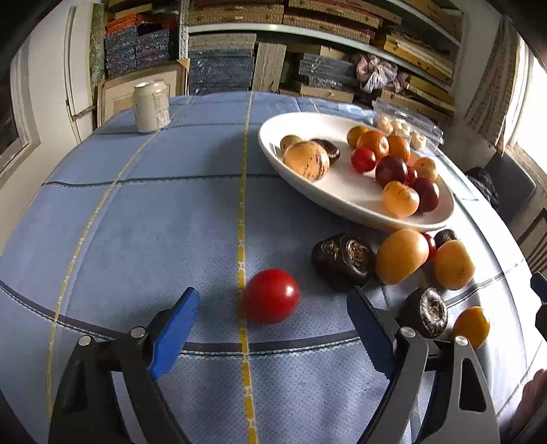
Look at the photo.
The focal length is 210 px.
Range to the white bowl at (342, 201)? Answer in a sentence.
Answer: I'd say 145 mm.
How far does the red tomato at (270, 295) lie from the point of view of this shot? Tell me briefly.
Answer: Close to 107 mm.
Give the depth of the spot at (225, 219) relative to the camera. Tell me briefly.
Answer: Estimated at 172 mm.
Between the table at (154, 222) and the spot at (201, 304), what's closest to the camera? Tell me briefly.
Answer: The spot at (201, 304), it seems.
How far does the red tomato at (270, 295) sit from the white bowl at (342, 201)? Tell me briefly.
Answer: Roughly 84 mm.
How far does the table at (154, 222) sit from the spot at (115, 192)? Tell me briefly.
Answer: Roughly 82 mm in a straight line.
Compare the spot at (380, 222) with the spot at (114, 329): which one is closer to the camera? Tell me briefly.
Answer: Looks like the spot at (114, 329).
